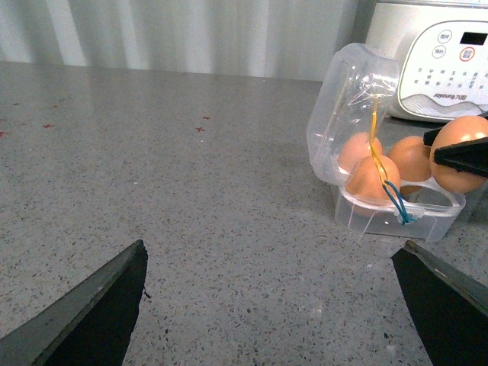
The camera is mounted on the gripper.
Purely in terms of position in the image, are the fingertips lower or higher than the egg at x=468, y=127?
Lower
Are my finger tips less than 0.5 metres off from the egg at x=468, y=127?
Yep
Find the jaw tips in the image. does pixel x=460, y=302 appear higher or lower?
Lower
